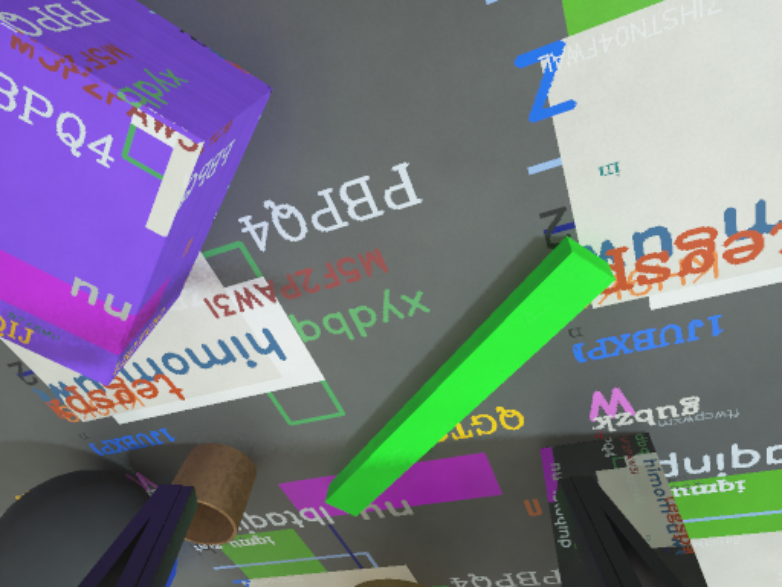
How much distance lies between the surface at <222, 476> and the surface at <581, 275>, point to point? 15.8 cm.
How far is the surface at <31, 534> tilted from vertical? 16°.
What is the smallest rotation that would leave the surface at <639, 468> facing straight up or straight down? 90°.
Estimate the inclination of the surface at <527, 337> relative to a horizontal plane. 0°.
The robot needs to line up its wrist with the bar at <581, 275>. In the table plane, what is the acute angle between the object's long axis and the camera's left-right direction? 59°.
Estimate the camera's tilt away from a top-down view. 35°.
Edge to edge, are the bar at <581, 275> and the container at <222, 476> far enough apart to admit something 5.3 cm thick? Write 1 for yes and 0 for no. 0
